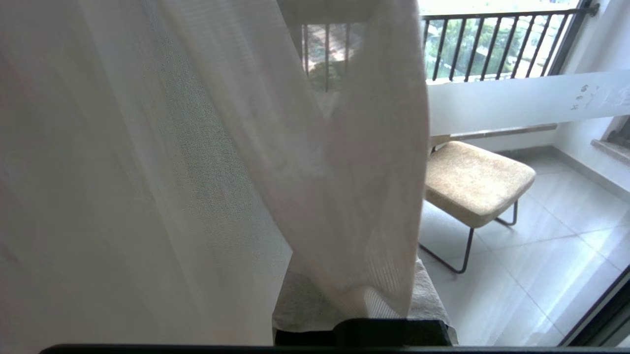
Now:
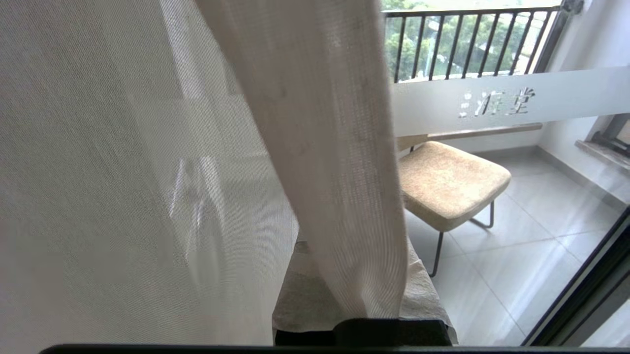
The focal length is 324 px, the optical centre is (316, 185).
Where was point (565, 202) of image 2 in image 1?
[583, 200]
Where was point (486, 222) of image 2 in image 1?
[509, 220]
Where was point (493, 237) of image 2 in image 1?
[517, 234]
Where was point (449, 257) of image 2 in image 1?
[476, 254]
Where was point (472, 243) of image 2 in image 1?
[497, 240]
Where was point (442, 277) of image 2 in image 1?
[472, 273]
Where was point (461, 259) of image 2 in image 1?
[487, 255]
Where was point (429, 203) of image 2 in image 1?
[460, 200]
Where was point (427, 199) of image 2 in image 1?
[458, 196]
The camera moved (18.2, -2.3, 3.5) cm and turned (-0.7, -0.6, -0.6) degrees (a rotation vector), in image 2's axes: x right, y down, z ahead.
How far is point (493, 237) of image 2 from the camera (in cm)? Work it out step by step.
Match in image 1: (517, 234)
Lens distortion: small
Corrected for the turn = (517, 234) rotated by (0.7, 0.6, 0.6) degrees = (521, 232)
Parallax in x = 521 - 493 = 28 px
Pixels from centre = 521 - 316 = 205 px
Depth = (focal length * move right - pixels from centre * move ahead) / parallax = (324 * 18.2 - 205 * 3.5) / 28 = (5896.8 - 717.5) / 28 = 5179.3 / 28 = 185.0 cm
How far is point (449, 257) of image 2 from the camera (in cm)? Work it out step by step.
Match in image 1: (476, 254)
Lens distortion: small
Corrected for the turn = (476, 254) rotated by (0.7, 0.6, 0.6) degrees = (479, 252)
Parallax in x = 479 - 449 = 30 px
Pixels from centre = 479 - 316 = 163 px
Depth = (focal length * move right - pixels from centre * move ahead) / parallax = (324 * 18.2 - 163 * 3.5) / 30 = (5896.8 - 570.5) / 30 = 5326.3 / 30 = 177.5 cm
